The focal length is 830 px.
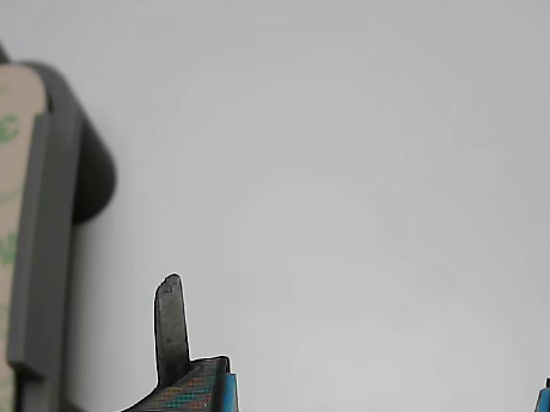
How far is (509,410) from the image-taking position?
237 millimetres

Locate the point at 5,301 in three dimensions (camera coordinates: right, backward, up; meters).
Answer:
(-0.090, -0.258, -0.031)

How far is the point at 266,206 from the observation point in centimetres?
27.6

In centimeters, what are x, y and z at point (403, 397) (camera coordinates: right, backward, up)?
(3.9, -24.4, -5.8)

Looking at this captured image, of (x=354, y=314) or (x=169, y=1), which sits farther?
(x=169, y=1)

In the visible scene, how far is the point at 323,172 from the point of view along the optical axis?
0.28 meters

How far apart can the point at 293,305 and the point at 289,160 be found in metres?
0.05

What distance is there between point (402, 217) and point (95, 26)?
0.502ft

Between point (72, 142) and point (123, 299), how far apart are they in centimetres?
6.1

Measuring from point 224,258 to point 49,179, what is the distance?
65 millimetres

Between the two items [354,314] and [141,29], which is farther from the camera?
[141,29]

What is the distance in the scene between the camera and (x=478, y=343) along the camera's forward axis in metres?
0.25

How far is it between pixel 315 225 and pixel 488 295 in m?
0.06

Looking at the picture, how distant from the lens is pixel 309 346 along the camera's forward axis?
252mm

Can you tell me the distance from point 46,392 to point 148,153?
0.311ft

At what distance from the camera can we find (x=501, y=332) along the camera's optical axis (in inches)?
9.81

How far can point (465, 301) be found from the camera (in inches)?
10.07

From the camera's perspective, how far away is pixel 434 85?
294 millimetres

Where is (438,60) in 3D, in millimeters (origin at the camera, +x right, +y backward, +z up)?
(60, -298, 54)

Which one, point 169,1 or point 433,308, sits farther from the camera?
point 169,1

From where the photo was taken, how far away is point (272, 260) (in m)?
0.27
